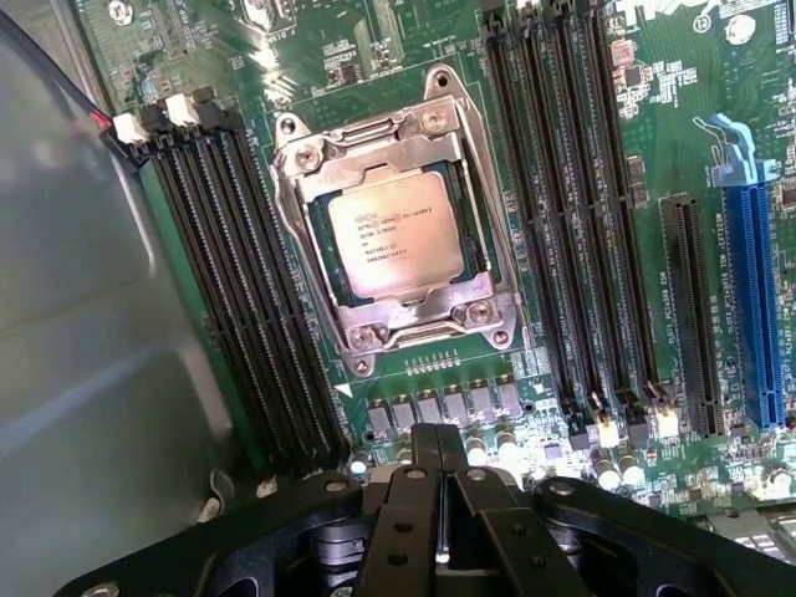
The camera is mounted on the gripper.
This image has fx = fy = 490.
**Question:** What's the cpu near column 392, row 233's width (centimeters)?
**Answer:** 4.3 cm

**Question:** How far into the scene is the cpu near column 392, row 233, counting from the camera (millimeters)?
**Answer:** 175 mm

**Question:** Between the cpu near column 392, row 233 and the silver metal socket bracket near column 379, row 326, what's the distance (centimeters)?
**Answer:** 3.7 cm

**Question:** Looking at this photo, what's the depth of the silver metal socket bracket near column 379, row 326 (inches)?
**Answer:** 7.4 in

